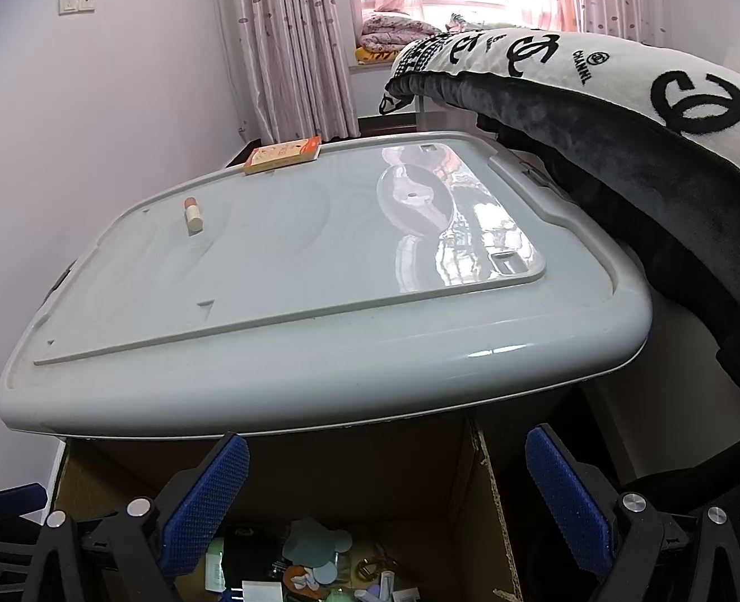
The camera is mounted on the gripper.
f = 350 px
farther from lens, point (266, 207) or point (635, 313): Point (266, 207).
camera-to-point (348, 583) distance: 31.6 cm.
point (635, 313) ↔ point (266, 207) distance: 36.0 cm.
